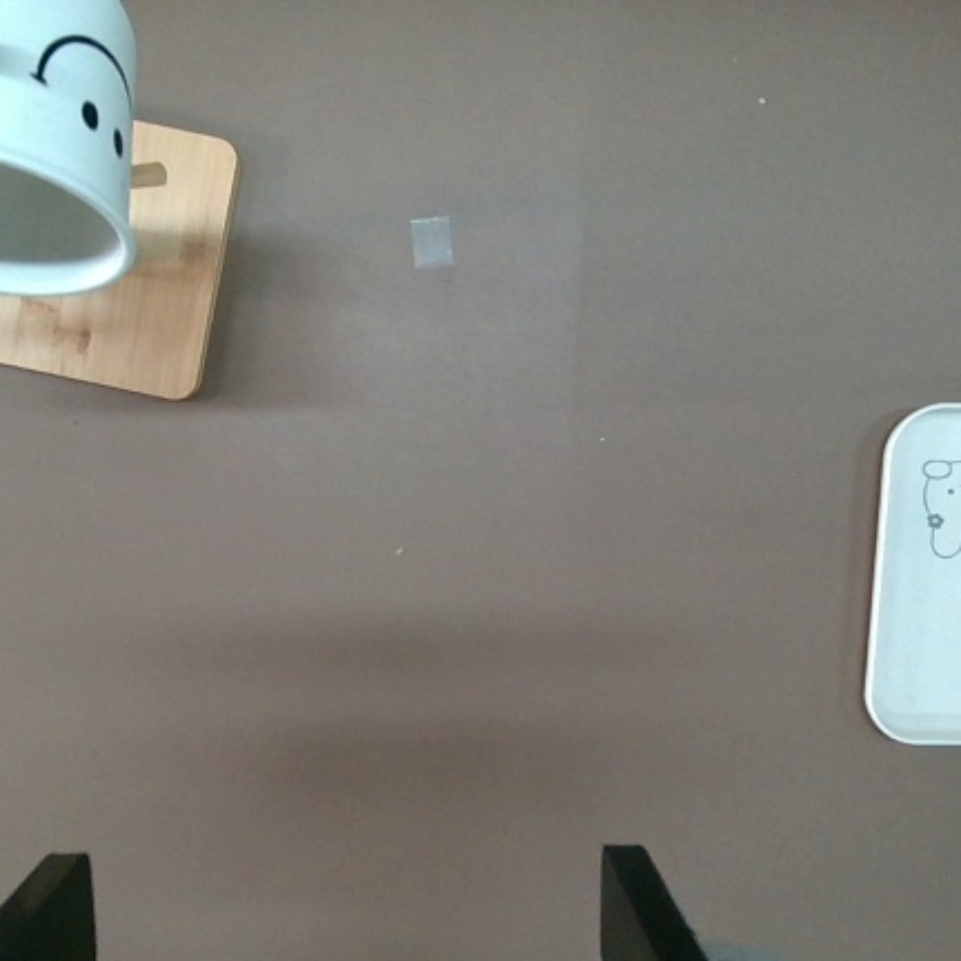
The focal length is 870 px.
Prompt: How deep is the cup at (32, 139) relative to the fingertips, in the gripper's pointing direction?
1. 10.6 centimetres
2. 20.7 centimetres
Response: 1. 10.6 centimetres

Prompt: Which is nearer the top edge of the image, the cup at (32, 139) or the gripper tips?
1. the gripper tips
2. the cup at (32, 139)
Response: 2. the cup at (32, 139)

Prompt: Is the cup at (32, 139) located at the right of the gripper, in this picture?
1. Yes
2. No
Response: 2. No

